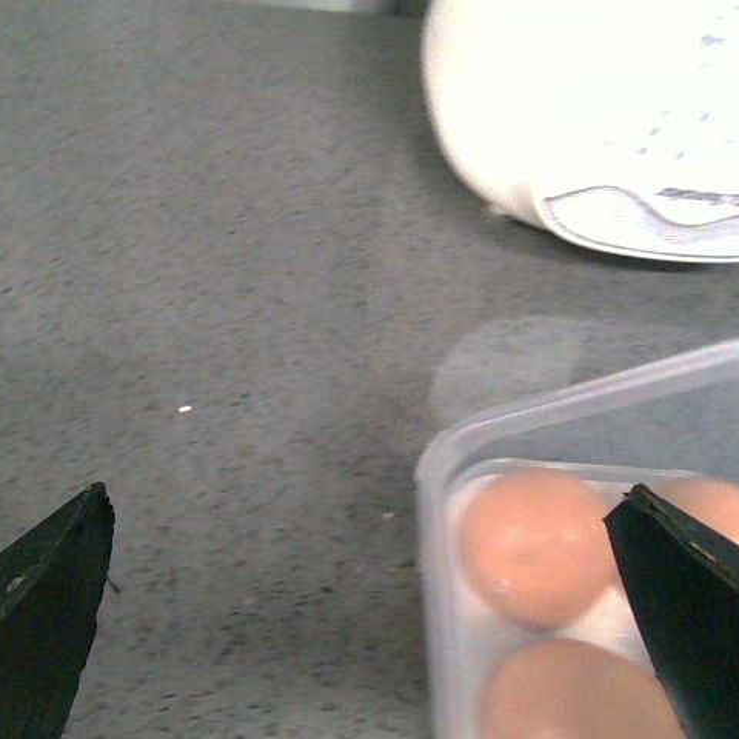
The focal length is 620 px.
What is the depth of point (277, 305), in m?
0.287
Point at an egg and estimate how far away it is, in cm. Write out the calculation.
Position in the image: (535, 553)
Opposite edges: (526, 468), (545, 629)
Size in pixels = √((545 - 526)² + (629 - 468)²) = 162 px
Physical size ≈ 4.2 cm
Depth = focal length × physical size / size in pixels = 620 × 4.2 / 162 = 16.1 cm
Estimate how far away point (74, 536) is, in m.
0.085
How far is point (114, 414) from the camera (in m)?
0.241
